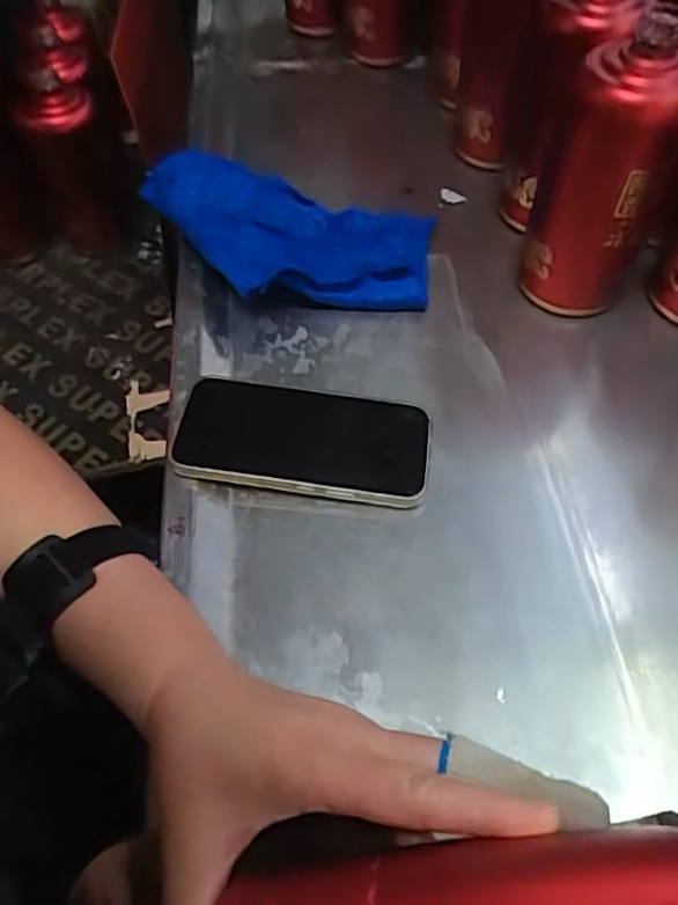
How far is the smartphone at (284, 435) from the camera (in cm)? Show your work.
Edge pixels: (178, 426), (428, 461)
Real span parallel to the image plane ~ 15.9 cm
Span in the image = sqrt((428 - 178)**2 + (461 - 426)**2) = 252 px
Focal length ~ 670 px
Distance = focal length * real span / span in the image = 670 * 15.9 / 252 = 42.3 cm
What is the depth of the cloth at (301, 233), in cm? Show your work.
Edge pixels: (140, 195), (428, 280)
Real span parallel to the image plane ~ 23.1 cm
Span in the image = sqrt((428 - 140)**2 + (280 - 195)**2) = 300 px
Distance = focal length * real span / span in the image = 670 * 23.1 / 300 = 51.6 cm
